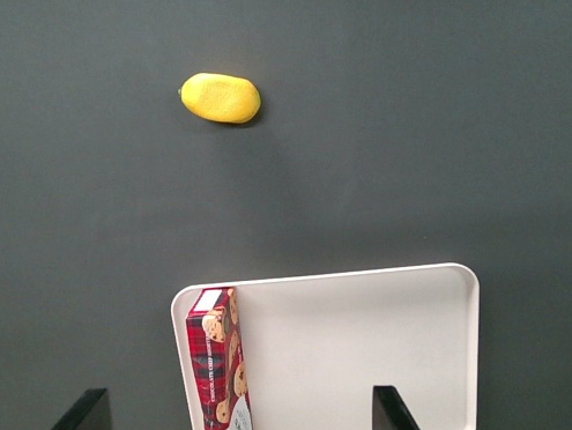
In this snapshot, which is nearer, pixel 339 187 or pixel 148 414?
pixel 339 187

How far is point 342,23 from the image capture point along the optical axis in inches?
19.29

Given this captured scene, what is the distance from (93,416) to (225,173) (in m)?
0.41

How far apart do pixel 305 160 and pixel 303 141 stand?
0.02 metres

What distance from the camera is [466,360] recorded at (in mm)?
566

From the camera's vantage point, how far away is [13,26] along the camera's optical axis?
0.49m

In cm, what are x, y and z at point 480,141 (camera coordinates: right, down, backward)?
(21.7, -8.1, -51.3)

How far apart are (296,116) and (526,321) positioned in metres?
0.38

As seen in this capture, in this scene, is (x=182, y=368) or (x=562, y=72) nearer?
(x=562, y=72)

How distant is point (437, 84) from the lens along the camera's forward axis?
0.50 metres

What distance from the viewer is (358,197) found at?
526mm

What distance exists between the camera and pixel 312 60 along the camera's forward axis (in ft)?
1.63

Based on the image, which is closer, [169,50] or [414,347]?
[169,50]

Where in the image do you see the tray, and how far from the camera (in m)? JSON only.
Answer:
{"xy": [361, 356], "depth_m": 0.566}

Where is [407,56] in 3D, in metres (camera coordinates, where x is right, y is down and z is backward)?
(0.130, -0.169, -0.496)

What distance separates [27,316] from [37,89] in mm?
283

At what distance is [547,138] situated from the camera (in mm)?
512

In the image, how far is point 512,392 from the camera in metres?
0.57
